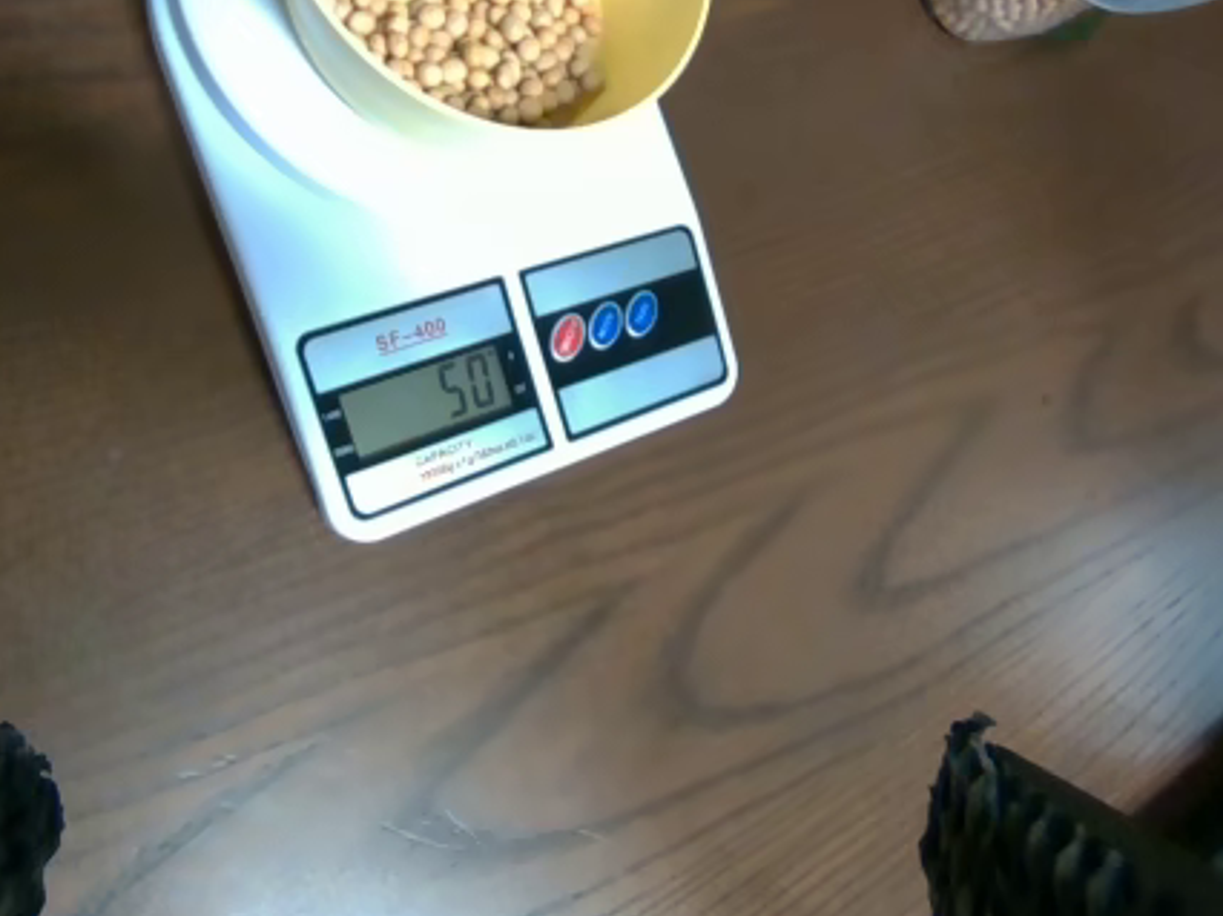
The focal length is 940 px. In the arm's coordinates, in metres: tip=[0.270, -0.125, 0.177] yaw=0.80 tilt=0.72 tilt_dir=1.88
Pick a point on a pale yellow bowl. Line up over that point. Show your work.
Pale yellow bowl: pixel (667, 1)
Spot straight below the gripper: (242, 679)
Offset right in the image ~ 0.093 m
Offset up in the image ~ 0.187 m
Image right, in the arm's axes = (cos(yaw), sin(yaw)) = (cos(0.80), sin(0.80)) = (0.697, 0.717)
Image up, in the arm's axes = (-sin(yaw), cos(yaw)) = (-0.717, 0.697)
Move = offset right * image right + offset up * image up = 0.093 * (0.697, 0.717) + 0.187 * (-0.717, 0.697) = (-0.069, 0.197) m
Target = tip + move = (0.270, -0.125) + (-0.069, 0.197) = (0.201, 0.072) m
Length of the move = sqrt((-0.069)**2 + 0.197**2) = 0.209 m
Lined up before the move (within 0.02 m)? 0.209 >= 0.02, so no
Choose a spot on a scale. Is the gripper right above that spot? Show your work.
Scale: pixel (480, 282)
Spot straight below the gripper: (242, 679)
Offset right in the image ~ 0.061 m
Offset up in the image ~ 0.119 m
Image right, in the arm's axes = (cos(yaw), sin(yaw)) = (cos(0.80), sin(0.80)) = (0.697, 0.717)
Image up, in the arm's axes = (-sin(yaw), cos(yaw)) = (-0.717, 0.697)
Move = offset right * image right + offset up * image up = 0.061 * (0.697, 0.717) + 0.119 * (-0.717, 0.697) = (-0.043, 0.127) m
Target = tip + move = (0.270, -0.125) + (-0.043, 0.127) = (0.227, 0.002) m
Length of the move = sqrt((-0.043)**2 + 0.127**2) = 0.134 m
Lined up (within 0.02 m)? 0.134 >= 0.02, so no
